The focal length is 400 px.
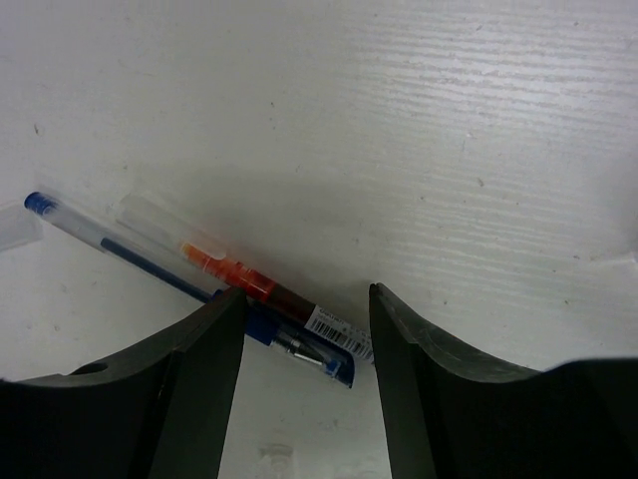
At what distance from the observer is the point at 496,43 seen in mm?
133

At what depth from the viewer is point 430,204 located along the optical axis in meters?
0.146

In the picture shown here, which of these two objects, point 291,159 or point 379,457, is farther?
point 379,457

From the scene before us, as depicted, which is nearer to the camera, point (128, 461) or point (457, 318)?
point (128, 461)

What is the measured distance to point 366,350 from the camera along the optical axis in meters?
0.159

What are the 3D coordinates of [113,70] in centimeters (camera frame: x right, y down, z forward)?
(-7.9, -6.5, 14.8)

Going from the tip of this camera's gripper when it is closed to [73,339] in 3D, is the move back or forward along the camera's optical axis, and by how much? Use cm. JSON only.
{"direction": "forward", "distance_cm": 2.5}

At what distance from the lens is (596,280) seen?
0.145 metres

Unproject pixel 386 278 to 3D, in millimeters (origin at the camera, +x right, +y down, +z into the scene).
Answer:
(25, 14, 153)

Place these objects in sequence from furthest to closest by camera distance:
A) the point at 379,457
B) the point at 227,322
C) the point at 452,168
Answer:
the point at 379,457, the point at 452,168, the point at 227,322

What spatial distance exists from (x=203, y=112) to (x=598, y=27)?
0.139m

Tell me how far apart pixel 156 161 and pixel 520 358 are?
163 mm

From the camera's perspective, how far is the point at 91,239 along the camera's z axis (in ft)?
0.534

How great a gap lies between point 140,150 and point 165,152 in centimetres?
1.1

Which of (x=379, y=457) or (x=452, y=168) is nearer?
(x=452, y=168)

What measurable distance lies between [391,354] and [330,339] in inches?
2.36

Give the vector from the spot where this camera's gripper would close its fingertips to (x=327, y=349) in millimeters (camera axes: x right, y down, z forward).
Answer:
(8, 23, 7)

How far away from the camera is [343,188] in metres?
0.148

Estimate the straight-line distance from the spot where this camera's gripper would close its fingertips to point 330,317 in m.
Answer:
0.015

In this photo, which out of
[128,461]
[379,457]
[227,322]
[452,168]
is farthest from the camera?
[379,457]

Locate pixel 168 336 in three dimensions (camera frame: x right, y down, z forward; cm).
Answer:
(-3.7, 2.3, 9.4)

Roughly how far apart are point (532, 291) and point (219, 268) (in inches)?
4.75

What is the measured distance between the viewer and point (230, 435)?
17.5cm

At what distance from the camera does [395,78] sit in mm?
138

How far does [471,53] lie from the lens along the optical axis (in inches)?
5.28

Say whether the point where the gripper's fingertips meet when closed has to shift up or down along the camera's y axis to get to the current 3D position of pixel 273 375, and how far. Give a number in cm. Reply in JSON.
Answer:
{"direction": "down", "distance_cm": 3.7}

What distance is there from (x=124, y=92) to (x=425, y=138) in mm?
115
